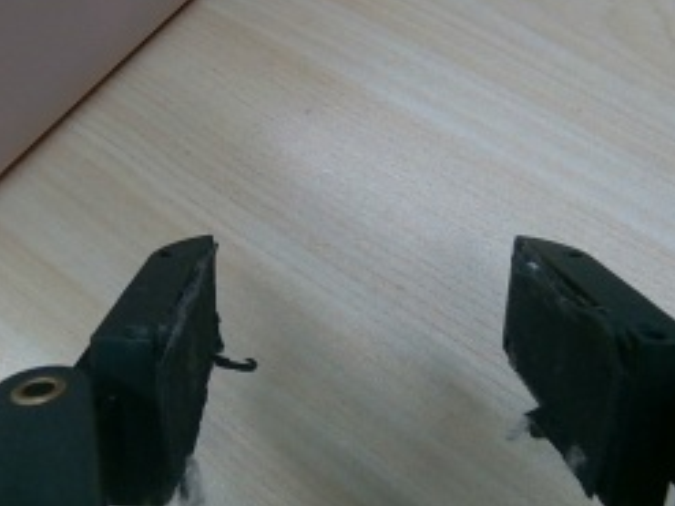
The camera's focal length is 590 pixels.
farther from lens, point (200,244) or point (203,160) - Point (203,160).
farther from lens, point (490,444) or point (107,124) - Point (107,124).
farther from lens, point (449,485) or point (217,25) - Point (217,25).
distance camera to point (318,485) - 11.4 centimeters.
range point (107,124) to point (217,25) - 4.1 centimeters.
